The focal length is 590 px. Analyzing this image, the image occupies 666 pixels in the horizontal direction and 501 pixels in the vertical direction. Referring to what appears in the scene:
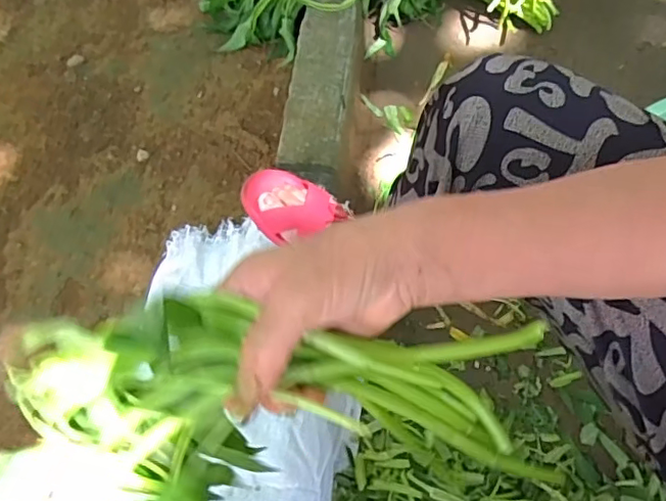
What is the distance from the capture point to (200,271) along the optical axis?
853 millimetres

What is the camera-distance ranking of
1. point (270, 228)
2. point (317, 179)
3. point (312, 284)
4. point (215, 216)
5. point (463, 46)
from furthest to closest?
1. point (463, 46)
2. point (215, 216)
3. point (317, 179)
4. point (270, 228)
5. point (312, 284)

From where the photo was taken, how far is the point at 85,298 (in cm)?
92.2

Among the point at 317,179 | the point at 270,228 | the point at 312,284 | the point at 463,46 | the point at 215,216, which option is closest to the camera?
the point at 312,284

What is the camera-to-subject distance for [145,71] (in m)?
1.148

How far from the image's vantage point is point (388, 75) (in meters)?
1.061

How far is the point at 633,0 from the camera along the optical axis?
3.422 ft

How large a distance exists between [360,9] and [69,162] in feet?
1.847

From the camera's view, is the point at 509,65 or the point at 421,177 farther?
the point at 421,177

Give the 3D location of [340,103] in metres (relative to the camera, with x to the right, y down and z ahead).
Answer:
(0.015, -0.223, 0.890)

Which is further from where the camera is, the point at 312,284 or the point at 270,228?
the point at 270,228

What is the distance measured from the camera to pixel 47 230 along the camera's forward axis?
3.305 ft

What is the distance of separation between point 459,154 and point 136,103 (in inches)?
34.31

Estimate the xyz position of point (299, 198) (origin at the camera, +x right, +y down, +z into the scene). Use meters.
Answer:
(-0.038, -0.066, 0.752)

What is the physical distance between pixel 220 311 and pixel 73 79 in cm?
102.1

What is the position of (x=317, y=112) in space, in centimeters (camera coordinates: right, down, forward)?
(-2.0, -20.6, 87.9)

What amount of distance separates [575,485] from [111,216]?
771 mm

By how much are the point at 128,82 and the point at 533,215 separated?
1.007m

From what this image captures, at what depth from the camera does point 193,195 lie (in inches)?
38.98

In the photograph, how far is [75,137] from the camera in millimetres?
1099

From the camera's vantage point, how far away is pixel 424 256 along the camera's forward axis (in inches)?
11.74

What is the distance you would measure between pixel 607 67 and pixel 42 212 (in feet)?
3.234

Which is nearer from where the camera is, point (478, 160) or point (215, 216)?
point (478, 160)
